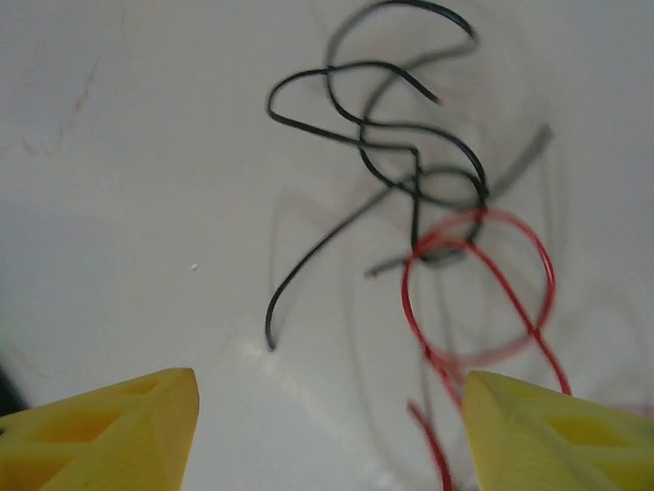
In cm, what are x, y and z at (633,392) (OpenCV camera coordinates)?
(13.6, 6.5, 17.6)

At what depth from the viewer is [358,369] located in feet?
0.707

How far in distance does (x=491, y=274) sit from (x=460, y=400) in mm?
64

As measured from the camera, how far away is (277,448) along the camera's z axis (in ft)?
0.742

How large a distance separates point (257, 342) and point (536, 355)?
0.148 meters

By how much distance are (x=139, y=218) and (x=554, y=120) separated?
25.5 centimetres

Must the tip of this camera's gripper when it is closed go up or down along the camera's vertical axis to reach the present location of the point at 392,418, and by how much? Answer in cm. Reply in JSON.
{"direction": "down", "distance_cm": 5.6}

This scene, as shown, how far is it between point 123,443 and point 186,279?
202mm

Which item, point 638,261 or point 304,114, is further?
point 304,114

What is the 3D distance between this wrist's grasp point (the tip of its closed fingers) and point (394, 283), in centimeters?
12.5

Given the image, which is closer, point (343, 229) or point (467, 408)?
point (467, 408)

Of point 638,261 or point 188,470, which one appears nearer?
point 638,261

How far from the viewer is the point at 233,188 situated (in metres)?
0.250

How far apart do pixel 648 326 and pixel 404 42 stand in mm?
185

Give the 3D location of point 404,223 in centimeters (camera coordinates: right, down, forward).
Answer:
(4.2, -1.2, 21.4)

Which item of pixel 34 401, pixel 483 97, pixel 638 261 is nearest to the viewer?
pixel 638 261

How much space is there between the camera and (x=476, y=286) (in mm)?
200

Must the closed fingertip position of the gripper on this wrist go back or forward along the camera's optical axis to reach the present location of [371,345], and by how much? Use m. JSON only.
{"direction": "forward", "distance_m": 0.120}

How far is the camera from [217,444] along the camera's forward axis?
0.239 metres

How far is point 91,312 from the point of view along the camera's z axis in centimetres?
27.9

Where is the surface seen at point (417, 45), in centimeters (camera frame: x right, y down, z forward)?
(5.1, -11.0, 22.0)

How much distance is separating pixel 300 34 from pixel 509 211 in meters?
0.161

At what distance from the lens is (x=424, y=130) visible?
215 millimetres

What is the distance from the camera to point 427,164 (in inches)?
8.38

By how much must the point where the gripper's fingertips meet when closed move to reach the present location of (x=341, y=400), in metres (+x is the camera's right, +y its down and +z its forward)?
(0.008, 0.050, 0.123)

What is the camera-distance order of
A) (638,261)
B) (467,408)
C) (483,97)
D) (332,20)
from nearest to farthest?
(467,408)
(638,261)
(483,97)
(332,20)

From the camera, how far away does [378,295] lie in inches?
8.48
